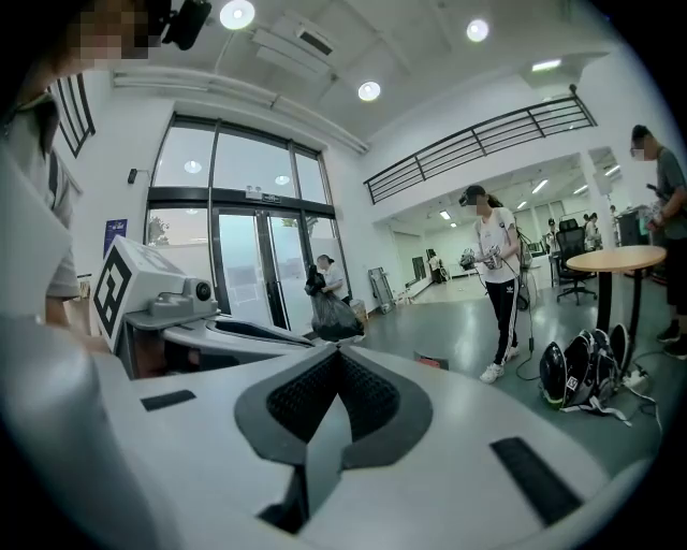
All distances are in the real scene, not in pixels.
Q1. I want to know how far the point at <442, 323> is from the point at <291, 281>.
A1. The distance is about 2.71 metres.

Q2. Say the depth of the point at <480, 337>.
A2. 1.53 metres, roughly.

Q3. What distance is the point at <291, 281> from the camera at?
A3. Estimated at 2.87 metres.

